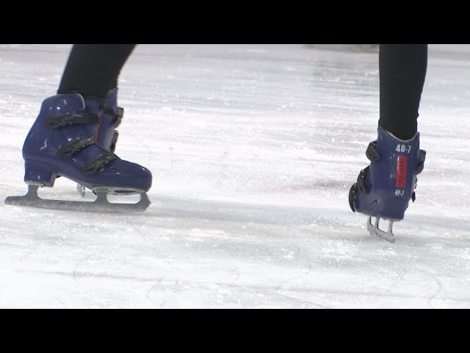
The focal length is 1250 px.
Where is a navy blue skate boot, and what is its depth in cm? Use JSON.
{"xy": [77, 158], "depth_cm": 266.6}
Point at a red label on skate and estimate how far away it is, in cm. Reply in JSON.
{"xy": [401, 171], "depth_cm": 258.2}
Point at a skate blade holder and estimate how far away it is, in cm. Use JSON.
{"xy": [76, 204], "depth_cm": 267.3}
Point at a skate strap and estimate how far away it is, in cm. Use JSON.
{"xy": [70, 120], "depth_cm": 266.0}
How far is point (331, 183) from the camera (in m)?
3.16
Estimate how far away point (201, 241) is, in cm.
248.3
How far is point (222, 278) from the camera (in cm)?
225.3
